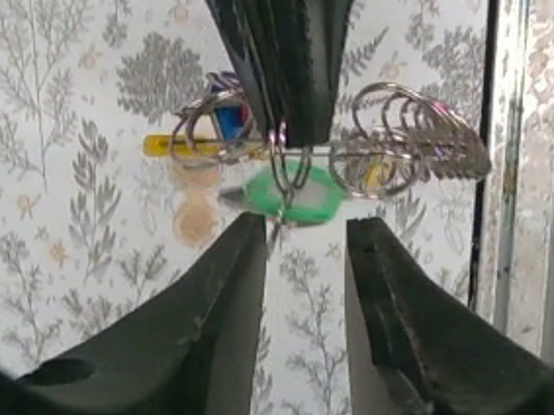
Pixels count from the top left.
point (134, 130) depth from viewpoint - 51 cm.
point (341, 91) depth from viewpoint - 48 cm.
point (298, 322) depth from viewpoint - 50 cm.
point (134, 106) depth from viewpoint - 51 cm.
